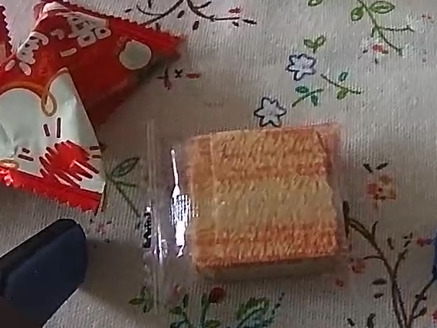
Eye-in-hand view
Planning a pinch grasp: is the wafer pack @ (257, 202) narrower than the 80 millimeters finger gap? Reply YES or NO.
YES
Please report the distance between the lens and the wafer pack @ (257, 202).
about 137 millimeters
